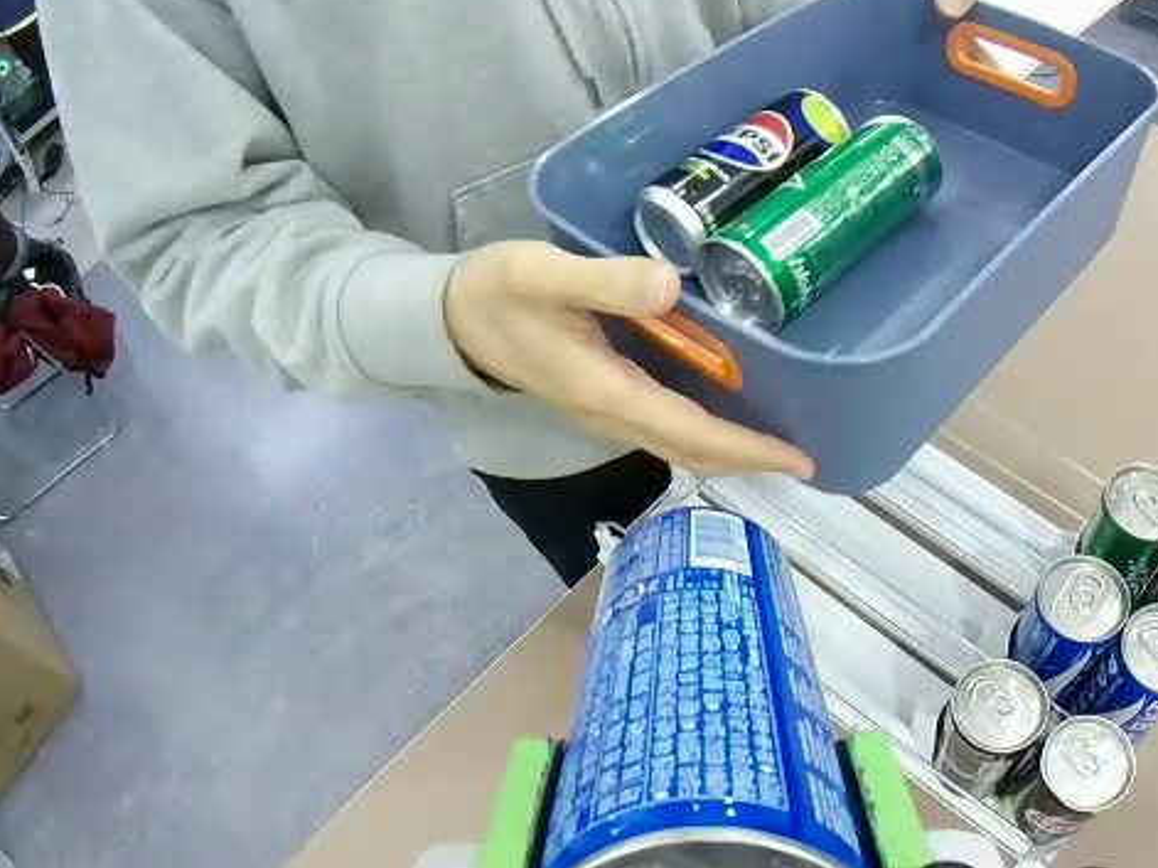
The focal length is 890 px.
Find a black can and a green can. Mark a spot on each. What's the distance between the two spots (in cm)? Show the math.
Black can: at (783, 138), depth: about 41.7 cm
Green can: at (805, 237), depth: about 38.1 cm
Gap in the image plane: about 6.4 cm
Depth gap = 41.7 - 38.1 = 3.6 cm
Distance = sqrt(gap in the image plane^2 + depth gap^2) = sqrt(6.4^2 + 3.6^2) = 7.3 cm
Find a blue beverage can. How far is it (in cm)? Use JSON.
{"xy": [1078, 608], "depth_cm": 44.5}
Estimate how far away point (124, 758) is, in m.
1.544
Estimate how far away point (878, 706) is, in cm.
56.5
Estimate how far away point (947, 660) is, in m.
0.577
